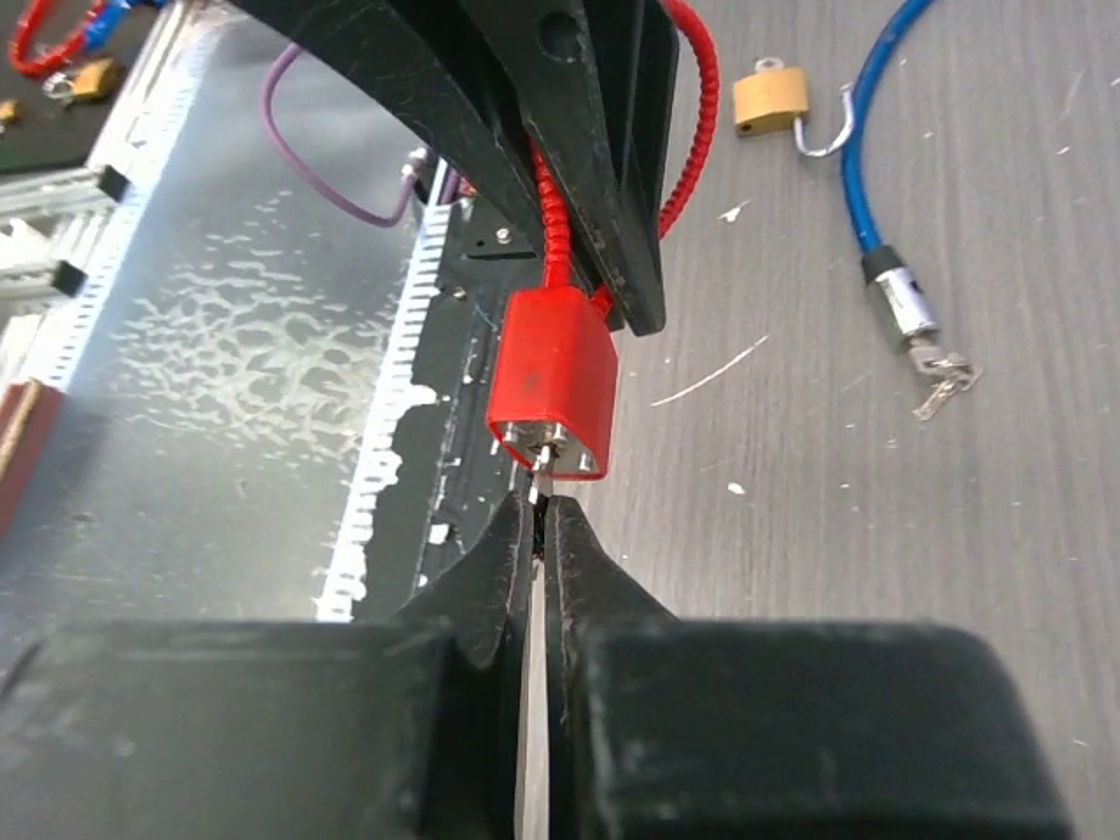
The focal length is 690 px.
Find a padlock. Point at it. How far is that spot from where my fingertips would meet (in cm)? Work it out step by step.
Where the fingertips would meet: at (540, 510), depth: about 14.9 cm
Padlock: at (772, 97), depth: about 45.7 cm
Ahead = object depth - fingertip depth = 45.7 - 14.9 = 30.8 cm
Right of the fingertips: about 15.1 cm
Down from the fingertips: about -24.0 cm
Total distance = sqrt(ahead^2 + right^2 + down^2) = sqrt(30.8^2 + 15.1^2 + (-24.0)^2) = 41.9 cm
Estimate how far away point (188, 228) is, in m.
0.645
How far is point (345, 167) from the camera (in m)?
0.603
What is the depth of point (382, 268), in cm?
53.9
